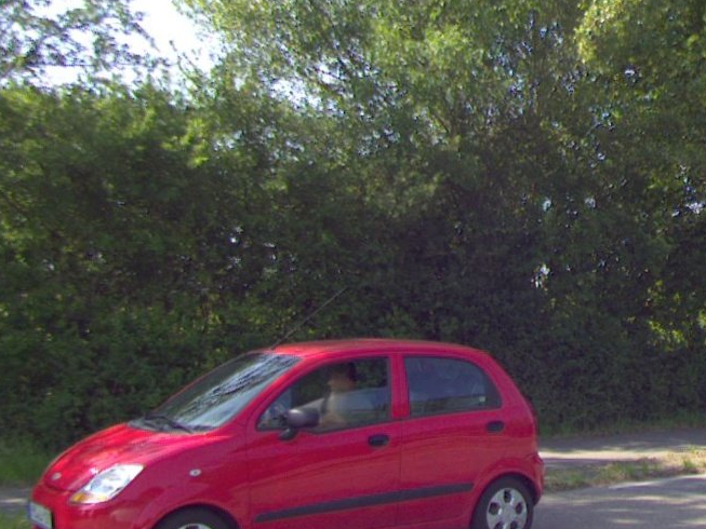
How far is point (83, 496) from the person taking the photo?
680cm

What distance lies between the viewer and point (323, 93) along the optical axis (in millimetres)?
16123

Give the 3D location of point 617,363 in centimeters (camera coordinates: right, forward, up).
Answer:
(430, 1695, -153)

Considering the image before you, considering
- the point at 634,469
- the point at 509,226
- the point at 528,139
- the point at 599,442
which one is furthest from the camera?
the point at 528,139

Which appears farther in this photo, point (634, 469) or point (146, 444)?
point (634, 469)

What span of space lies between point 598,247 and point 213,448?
12.1m

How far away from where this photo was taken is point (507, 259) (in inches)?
665

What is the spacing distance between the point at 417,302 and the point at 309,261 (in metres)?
2.16

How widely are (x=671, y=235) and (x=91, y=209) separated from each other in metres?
9.70

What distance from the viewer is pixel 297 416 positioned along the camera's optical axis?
6.82m

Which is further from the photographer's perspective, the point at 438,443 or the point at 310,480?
the point at 438,443

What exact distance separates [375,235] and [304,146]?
5.33ft

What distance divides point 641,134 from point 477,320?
16.3 ft

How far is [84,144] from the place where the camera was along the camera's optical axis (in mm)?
14193

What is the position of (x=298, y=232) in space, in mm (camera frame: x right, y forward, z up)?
(-720, 15516, 420)

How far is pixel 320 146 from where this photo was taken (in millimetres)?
15207

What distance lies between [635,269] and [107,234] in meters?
8.86

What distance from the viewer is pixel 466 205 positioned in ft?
54.0

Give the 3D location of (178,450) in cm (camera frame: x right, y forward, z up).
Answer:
(-103, 661, -108)

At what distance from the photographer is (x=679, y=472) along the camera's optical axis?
37.5 feet

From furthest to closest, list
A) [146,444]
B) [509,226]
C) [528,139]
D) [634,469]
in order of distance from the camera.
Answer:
[528,139], [509,226], [634,469], [146,444]

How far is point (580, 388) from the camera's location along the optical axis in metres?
16.9

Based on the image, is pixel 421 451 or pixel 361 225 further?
pixel 361 225
